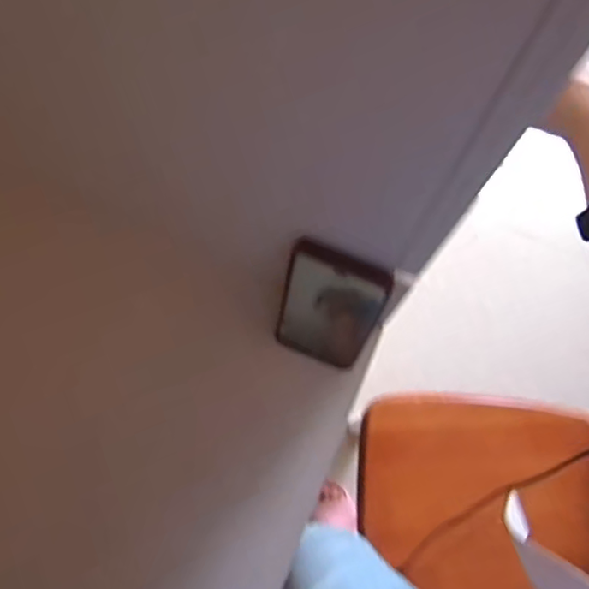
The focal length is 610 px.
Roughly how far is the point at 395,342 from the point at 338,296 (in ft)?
3.083

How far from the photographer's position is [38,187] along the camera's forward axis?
752mm

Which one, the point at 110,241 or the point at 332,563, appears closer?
the point at 332,563

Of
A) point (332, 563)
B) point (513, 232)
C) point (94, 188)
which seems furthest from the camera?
point (513, 232)

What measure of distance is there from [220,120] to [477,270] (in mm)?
876

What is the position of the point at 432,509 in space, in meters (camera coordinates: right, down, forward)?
(0.199, 0.309, 0.870)

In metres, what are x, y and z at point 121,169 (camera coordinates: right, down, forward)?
(-0.232, -0.167, 0.810)

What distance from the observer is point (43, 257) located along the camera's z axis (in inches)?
29.76

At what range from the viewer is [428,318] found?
1.351m

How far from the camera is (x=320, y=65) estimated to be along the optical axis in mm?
491

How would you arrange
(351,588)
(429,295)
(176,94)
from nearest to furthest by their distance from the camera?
(176,94) → (351,588) → (429,295)

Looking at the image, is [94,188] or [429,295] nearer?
[94,188]

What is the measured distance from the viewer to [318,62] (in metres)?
0.490

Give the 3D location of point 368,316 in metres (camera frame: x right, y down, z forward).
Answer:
(0.057, 0.017, 0.467)

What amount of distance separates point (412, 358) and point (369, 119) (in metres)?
0.950

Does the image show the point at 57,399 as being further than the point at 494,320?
No

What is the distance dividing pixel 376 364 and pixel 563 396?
0.397 m

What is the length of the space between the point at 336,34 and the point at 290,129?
3.28 inches

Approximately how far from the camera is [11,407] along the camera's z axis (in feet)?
2.322

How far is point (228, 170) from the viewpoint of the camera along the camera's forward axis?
556mm

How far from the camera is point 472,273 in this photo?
128.7cm

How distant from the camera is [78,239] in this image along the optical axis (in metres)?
0.787

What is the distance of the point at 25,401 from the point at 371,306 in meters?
0.475
